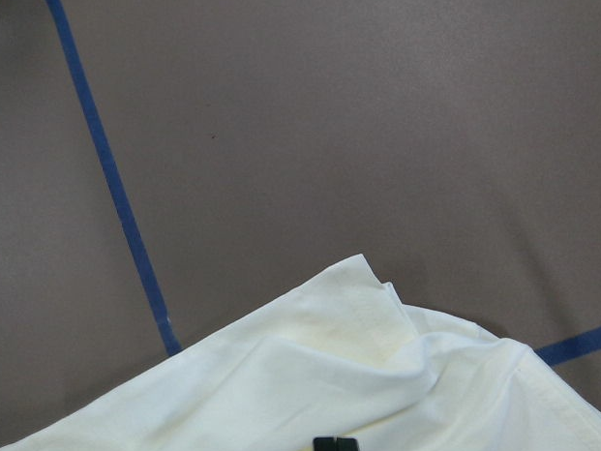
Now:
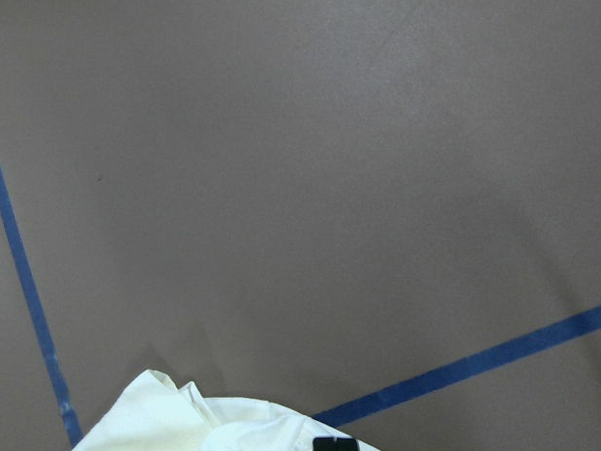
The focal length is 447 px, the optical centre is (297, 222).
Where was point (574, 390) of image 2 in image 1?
out of view
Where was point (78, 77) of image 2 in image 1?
[185, 32]
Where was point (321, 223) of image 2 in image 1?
[460, 179]
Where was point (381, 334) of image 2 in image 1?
[530, 295]
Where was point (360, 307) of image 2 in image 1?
[506, 267]
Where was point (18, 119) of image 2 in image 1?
[120, 76]
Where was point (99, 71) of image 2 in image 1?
[208, 25]
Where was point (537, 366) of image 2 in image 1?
out of view
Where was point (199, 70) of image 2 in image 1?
[320, 22]
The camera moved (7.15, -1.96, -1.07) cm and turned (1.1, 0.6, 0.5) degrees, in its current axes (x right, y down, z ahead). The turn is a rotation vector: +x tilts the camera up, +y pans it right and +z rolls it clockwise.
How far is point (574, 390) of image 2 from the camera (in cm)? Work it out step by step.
Match in image 1: out of view, so can't triangulate
Depth ≈ 21.5 cm
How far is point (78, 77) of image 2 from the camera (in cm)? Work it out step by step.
Match in image 1: (185, 32)
Lens distortion: small
Corrected for the turn = (185, 32) rotated by (-1.1, -0.6, -0.5) degrees = (179, 43)
Shift in x = 179 − 78 = 101 px
Pixels from centre = 179 − 297 = -118 px
Depth = (focal length × move right − pixels from centre × move ahead) ÷ shift = (447 × 7.15 − (-118) × (-1.07)) ÷ 101 = (3196.05 − 126.26) ÷ 101 = 3069.79 ÷ 101 = 30.4 cm
